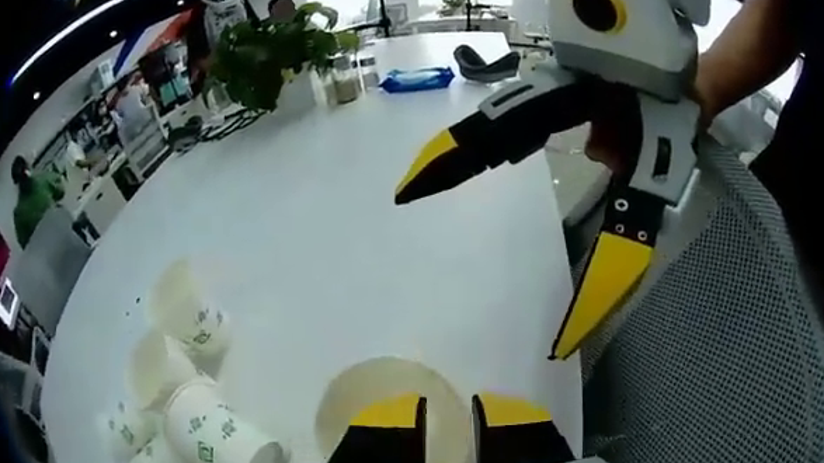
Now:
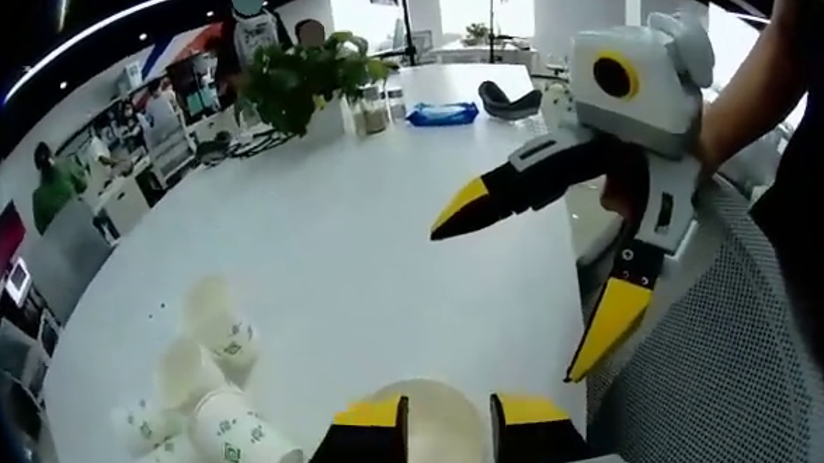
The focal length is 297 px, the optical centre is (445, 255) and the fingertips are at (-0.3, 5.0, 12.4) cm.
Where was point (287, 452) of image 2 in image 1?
[261, 446]
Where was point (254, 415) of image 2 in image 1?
[225, 408]
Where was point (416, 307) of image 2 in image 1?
[388, 280]
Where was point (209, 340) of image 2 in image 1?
[177, 329]
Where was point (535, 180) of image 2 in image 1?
[510, 129]
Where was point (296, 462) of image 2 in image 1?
[275, 457]
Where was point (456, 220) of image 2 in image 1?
[423, 178]
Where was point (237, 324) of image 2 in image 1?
[204, 310]
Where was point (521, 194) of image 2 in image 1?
[495, 145]
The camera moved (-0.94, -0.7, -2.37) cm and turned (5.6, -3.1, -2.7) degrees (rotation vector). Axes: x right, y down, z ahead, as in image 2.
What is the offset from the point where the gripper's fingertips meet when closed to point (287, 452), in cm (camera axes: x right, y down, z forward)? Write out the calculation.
In image 1: (261, 446)
Lens distortion: too large to triangulate
Estimated depth ~ 15.6 cm
Right of the camera ~ -11.4 cm
Down from the camera ~ 14.2 cm
Offset = (right, down, depth) - fingertips = (-11.4, 14.2, 15.6) - (-0.3, 5.0, 12.4) = (-11.1, 9.2, 3.2) cm
Between the fingers? no
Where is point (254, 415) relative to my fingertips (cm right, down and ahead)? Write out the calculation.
In image 1: (225, 408)
Lens distortion: too large to triangulate
Estimated depth ~ 17.6 cm
Right of the camera ~ -15.3 cm
Down from the camera ~ 12.9 cm
Offset = (right, down, depth) - fingertips = (-15.3, 12.9, 17.6) - (-0.3, 5.0, 12.4) = (-15.0, 7.9, 5.2) cm
Between the fingers? no
